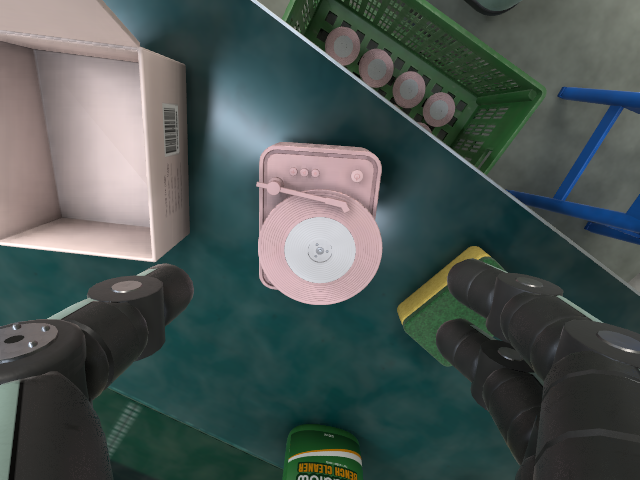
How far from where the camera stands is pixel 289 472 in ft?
1.028

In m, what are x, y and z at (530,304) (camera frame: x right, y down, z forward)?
(0.068, 0.021, 0.105)

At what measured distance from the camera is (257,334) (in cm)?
32.3

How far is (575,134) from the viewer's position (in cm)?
97.1

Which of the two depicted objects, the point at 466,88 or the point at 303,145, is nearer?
the point at 303,145

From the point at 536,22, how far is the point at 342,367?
105.7cm

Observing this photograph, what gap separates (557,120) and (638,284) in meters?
0.652

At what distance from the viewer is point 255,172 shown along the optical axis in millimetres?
267

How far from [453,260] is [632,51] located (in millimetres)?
1098

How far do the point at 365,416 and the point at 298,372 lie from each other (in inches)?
3.71

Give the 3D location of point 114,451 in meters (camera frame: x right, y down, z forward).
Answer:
(-0.249, 0.256, 0.393)

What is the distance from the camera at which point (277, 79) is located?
0.798 ft

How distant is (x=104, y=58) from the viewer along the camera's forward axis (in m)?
0.237

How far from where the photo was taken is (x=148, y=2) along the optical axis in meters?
0.227

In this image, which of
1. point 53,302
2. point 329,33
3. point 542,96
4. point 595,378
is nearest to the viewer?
point 595,378

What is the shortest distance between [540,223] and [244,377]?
0.319 m

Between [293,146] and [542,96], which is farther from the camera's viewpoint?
[542,96]

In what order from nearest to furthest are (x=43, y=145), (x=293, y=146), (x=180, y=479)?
(x=293, y=146) < (x=43, y=145) < (x=180, y=479)

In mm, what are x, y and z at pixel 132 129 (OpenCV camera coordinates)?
(-147, -86, 254)

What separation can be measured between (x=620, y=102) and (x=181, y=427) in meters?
1.075

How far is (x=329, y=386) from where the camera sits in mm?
344

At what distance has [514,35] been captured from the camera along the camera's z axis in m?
0.885
